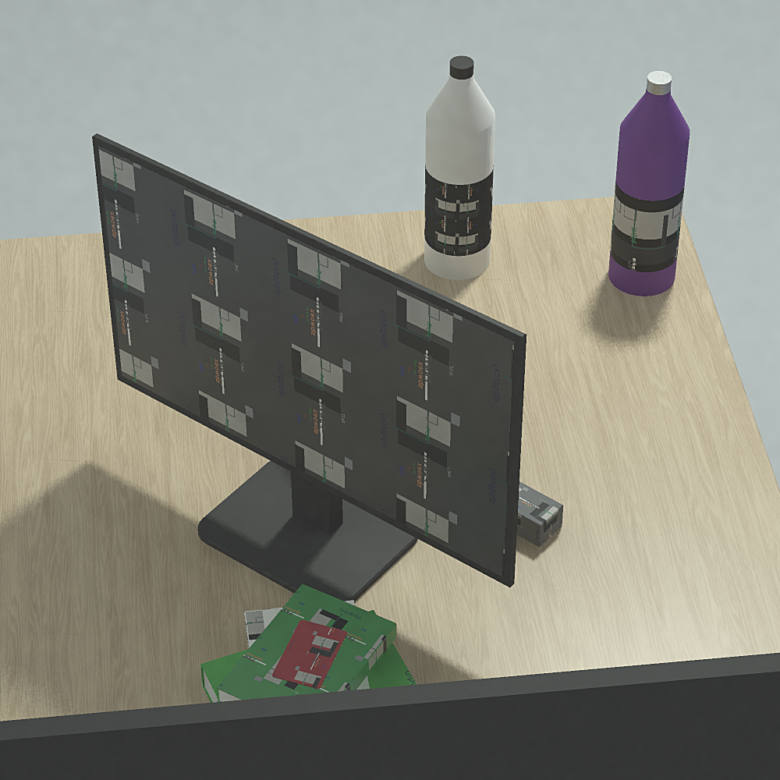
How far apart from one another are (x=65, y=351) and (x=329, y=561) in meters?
0.516

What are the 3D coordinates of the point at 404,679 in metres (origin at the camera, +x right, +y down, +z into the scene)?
(0.015, 0.310, 2.463)

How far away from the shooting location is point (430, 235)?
3.011m

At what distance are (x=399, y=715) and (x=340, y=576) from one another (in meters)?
0.763

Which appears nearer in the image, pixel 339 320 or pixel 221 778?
pixel 221 778

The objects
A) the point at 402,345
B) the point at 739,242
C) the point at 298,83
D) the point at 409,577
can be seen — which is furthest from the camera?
the point at 298,83

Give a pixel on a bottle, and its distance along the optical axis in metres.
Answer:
(459, 176), 2.925 metres

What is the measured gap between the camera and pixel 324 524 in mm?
2658

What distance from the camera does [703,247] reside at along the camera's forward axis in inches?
175.35

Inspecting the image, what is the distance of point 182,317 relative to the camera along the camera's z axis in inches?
102.00

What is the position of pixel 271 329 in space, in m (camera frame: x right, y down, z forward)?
(-0.129, -0.066, 2.501)

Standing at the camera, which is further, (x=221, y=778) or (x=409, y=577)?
(x=409, y=577)

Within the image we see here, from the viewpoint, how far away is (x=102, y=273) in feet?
9.998

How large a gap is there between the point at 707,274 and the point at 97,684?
2.168 metres

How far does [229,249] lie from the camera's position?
246.9 cm

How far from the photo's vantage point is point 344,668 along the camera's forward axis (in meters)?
2.417

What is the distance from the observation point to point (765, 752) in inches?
76.40

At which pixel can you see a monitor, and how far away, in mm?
[313,383], 2505 mm

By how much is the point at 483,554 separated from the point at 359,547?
8.42 inches
